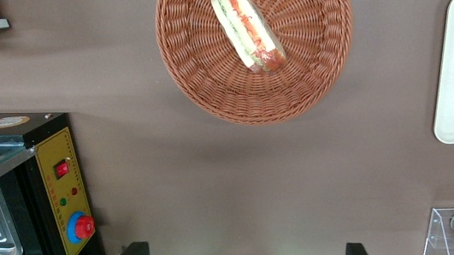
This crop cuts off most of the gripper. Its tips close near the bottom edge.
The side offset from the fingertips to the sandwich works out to 2.6 centimeters to the left.
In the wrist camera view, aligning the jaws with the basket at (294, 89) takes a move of 4.7 centimeters to the right and 7.2 centimeters up.
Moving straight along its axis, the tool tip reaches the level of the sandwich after 31.6 centimeters.
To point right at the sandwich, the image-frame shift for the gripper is up.
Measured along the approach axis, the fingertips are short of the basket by 41.5 centimeters.
